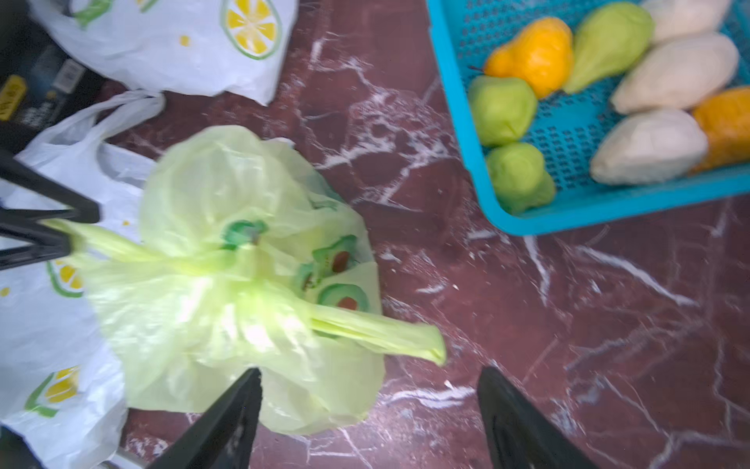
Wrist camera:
<question>lateral offset of the teal basket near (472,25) from the end effector's fingertips.
1) 12.0 cm right 2) 12.0 cm left</question>
<answer>1) 12.0 cm right</answer>
<question>Question for the scene: gripper goes 40 cm ahead in its facing direction — is the teal basket still beyond it?
1) Yes 2) No</question>
<answer>2) No</answer>
<question>From what the wrist cam shows, up or down to be dead-on the teal basket?
1) down 2) up</question>
<answer>2) up</answer>
